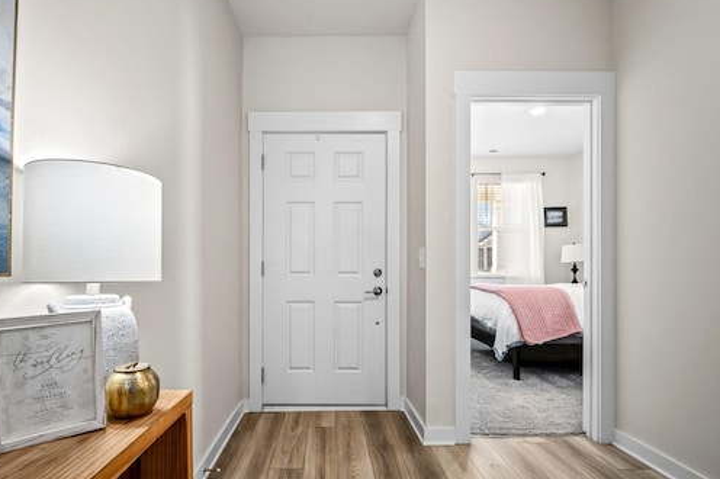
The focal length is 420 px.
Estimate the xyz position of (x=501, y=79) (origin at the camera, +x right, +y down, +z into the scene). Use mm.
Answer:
(827, -943, 2664)

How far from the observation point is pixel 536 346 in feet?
13.4

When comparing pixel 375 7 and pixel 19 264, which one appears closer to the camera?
pixel 19 264

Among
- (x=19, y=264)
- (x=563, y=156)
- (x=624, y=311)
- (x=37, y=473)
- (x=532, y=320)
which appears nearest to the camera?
(x=37, y=473)

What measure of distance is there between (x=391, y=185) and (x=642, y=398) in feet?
6.48

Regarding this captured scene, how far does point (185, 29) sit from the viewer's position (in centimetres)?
195

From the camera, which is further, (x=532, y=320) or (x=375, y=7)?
(x=532, y=320)

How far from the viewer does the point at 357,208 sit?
3.18m

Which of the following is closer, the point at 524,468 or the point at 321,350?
the point at 524,468

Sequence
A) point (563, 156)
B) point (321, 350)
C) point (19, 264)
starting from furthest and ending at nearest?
1. point (563, 156)
2. point (321, 350)
3. point (19, 264)

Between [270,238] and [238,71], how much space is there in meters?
1.21

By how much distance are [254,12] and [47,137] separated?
2.28 metres

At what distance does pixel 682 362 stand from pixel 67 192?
2588 millimetres

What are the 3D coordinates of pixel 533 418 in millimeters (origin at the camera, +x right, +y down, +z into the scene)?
(1179, 1237, 2941)

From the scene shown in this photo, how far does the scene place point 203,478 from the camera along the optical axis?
1922 mm

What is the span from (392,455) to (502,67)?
7.69ft

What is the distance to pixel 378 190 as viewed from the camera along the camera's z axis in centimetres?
319

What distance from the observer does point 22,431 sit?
0.70 metres

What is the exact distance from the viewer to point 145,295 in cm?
147

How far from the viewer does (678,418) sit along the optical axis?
2.13 metres

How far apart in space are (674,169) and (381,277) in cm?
177

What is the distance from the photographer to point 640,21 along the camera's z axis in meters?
2.53

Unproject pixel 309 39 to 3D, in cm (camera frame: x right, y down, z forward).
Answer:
(-38, -147, 322)
